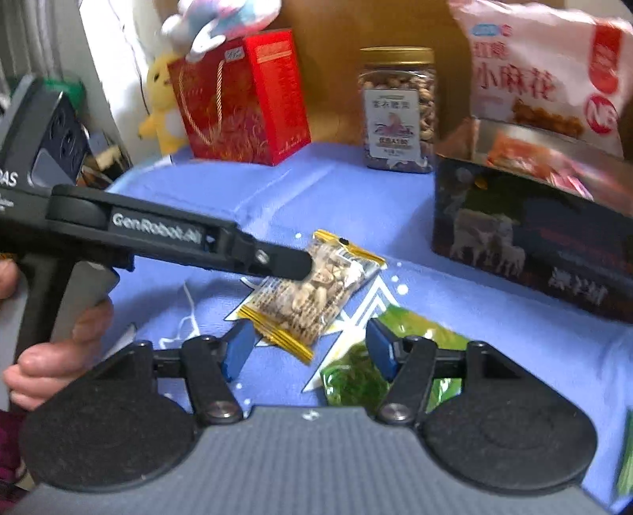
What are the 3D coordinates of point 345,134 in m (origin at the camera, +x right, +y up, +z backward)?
(0.056, 0.195, -0.449)

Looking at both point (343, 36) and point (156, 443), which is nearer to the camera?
point (156, 443)

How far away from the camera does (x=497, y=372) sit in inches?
2.71

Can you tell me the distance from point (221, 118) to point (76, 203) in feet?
1.25

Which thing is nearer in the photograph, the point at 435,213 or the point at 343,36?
the point at 435,213

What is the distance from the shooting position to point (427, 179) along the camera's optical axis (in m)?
0.32

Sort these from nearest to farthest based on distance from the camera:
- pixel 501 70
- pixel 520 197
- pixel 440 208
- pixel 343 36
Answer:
pixel 520 197 < pixel 440 208 < pixel 501 70 < pixel 343 36

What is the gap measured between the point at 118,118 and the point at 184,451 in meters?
0.84

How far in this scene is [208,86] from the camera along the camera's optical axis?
37.4 cm

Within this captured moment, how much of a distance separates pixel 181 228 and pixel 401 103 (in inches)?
11.25

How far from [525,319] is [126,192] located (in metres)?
0.56

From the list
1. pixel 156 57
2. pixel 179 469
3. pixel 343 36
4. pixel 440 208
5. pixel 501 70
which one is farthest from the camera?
pixel 156 57

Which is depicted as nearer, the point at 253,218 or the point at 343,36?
the point at 253,218

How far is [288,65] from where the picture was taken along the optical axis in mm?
369

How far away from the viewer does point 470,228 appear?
0.615 ft

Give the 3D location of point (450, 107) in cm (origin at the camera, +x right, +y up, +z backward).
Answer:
(18.7, 19.7, -32.9)

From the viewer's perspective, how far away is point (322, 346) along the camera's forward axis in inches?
7.04

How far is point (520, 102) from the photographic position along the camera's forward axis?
221mm

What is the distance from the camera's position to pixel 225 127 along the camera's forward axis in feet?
1.37

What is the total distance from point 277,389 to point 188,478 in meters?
0.13

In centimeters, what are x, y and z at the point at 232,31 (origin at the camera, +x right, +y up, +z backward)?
(-10.4, 29.7, -29.9)

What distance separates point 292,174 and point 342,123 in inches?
6.02

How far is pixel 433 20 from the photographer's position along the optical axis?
263mm
